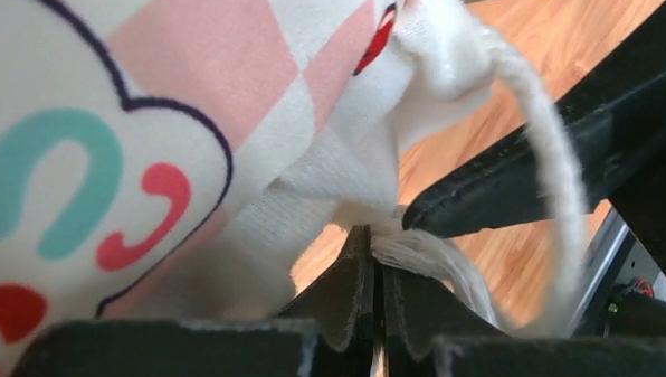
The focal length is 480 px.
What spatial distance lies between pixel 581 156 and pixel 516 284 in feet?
0.842

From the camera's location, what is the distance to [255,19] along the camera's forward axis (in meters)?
0.048

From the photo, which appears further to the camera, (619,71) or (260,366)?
(619,71)

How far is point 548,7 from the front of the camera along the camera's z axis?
308mm

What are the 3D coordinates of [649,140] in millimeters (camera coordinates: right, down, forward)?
(76, -11, 108)

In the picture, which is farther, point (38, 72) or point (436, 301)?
point (436, 301)

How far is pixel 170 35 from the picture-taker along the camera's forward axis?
40 mm

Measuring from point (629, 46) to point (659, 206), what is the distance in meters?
0.054

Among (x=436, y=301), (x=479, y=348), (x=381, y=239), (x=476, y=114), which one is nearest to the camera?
(x=479, y=348)

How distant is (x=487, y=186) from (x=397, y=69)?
0.105 ft

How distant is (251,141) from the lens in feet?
0.178

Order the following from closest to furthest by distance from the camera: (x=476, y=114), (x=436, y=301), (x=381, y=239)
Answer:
(x=436, y=301) < (x=381, y=239) < (x=476, y=114)

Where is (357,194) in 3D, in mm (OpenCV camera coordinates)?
(5, 1, 94)

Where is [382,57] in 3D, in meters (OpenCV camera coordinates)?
(0.009, -0.023, 0.085)

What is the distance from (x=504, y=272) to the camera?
325 millimetres

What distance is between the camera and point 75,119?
35mm

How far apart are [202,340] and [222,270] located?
54 mm

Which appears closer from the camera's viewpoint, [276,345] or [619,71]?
[276,345]

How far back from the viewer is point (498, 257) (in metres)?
0.318

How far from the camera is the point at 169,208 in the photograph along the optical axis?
46 mm

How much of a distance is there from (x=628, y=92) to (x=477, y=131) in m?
0.196

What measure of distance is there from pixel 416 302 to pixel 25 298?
6.1 cm

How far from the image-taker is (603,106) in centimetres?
9.5
